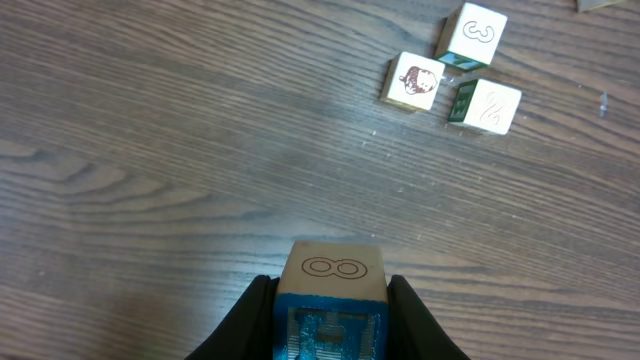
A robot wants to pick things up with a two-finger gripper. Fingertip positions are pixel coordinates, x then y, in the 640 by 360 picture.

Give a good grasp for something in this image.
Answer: [[442, 133], [506, 80]]

